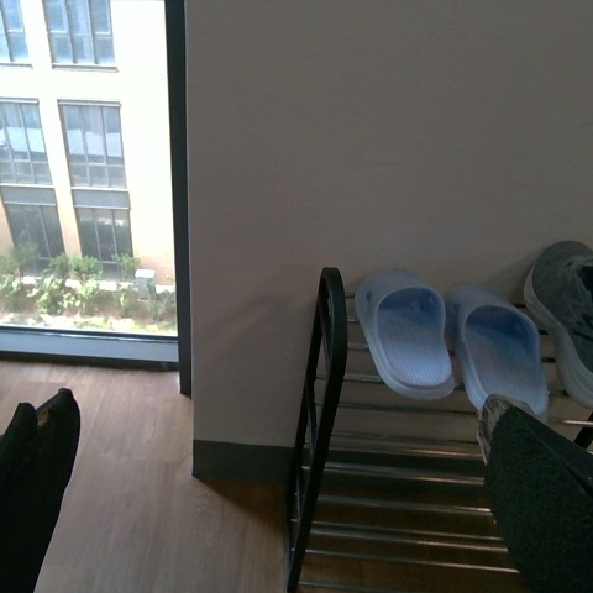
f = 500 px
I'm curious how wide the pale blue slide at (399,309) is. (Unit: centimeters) Around 8.7 cm, I'd say.
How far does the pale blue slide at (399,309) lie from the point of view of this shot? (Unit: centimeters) About 58.1 cm.
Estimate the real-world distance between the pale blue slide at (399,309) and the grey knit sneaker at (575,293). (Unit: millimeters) It's about 175 mm.
